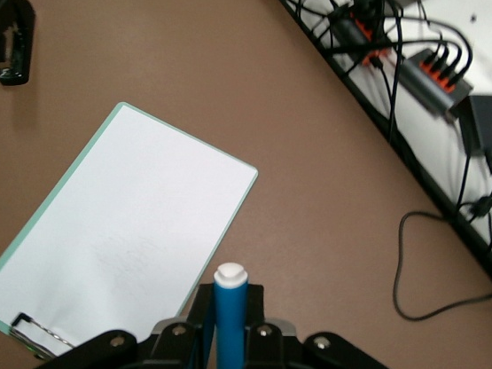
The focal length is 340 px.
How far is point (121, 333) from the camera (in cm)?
11.4
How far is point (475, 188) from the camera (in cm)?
45.2
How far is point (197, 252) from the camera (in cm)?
41.5
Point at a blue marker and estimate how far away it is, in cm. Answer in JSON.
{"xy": [230, 278], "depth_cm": 14.7}
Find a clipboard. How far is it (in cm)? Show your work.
Position in the image: (113, 252)
Endpoints: (38, 352), (200, 141)
Size in the image = sqrt((200 - 38)^2 + (352 - 141)^2) = 266 px
Real size: about 30.5 cm
Distance from the camera = focal length * real size / size in the image = 340 * 30.5 / 266 = 39.0 cm
